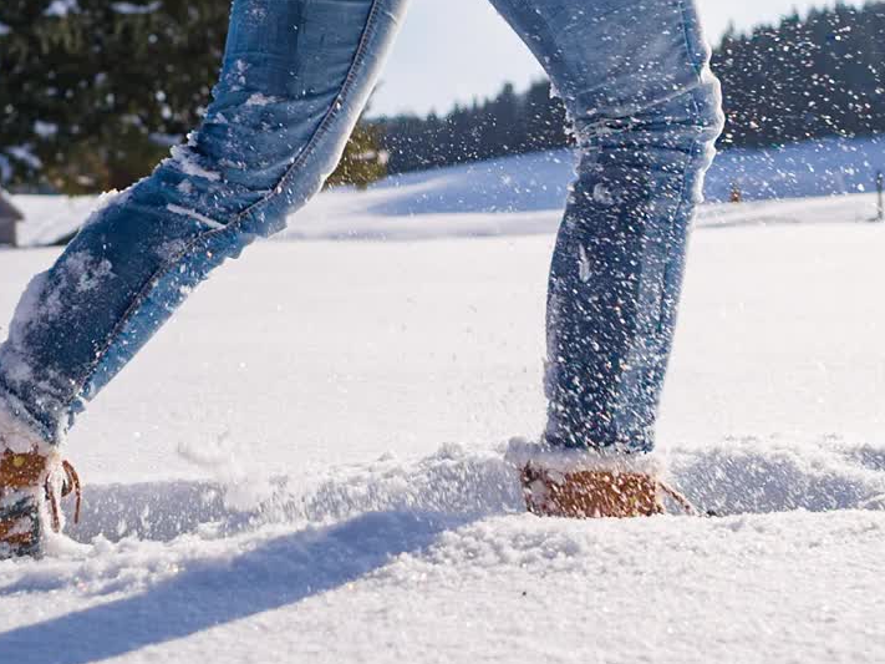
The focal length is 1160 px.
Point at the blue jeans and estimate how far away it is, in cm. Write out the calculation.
Position in the image: (318, 101)
Endpoints: (31, 287), (707, 62)
Apparent span = sqrt((707 - 31)^2 + (287 - 62)^2) = 712 px
Physical span ≈ 79.2 cm
Depth = focal length * physical span / apparent span = 1160 * 79.2 / 712 = 129.0 cm
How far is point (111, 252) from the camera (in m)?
1.273
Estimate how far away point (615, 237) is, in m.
1.301
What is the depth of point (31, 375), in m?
1.268
